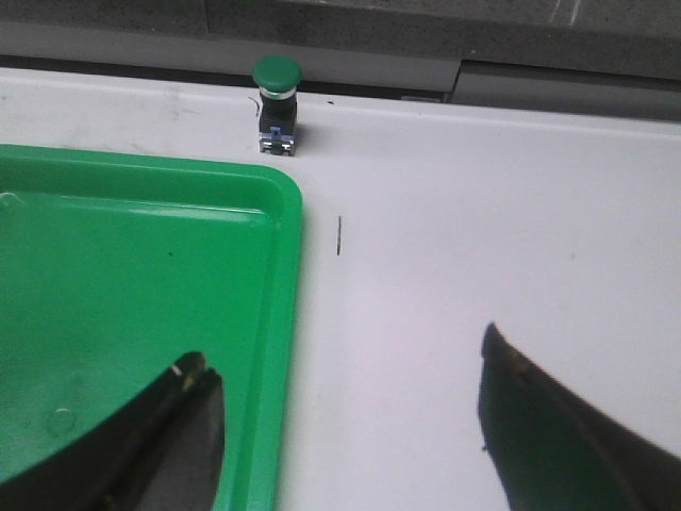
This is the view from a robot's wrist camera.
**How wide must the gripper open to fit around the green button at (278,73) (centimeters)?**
3.6 centimeters

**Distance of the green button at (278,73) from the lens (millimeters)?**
402 millimeters

